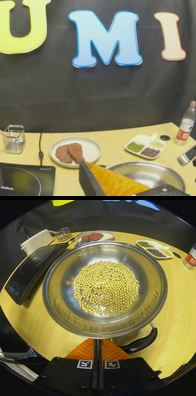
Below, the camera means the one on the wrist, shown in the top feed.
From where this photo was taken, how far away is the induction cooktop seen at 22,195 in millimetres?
It's roughly 348 mm from the lens.
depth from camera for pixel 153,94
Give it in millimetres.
It's 953 mm away.
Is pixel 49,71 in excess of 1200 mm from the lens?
nope
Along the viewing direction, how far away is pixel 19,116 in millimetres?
Approximately 812 mm.
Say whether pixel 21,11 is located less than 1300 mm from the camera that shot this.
yep
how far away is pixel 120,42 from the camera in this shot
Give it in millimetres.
It's 821 mm away.
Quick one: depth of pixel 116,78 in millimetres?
It's 871 mm away.
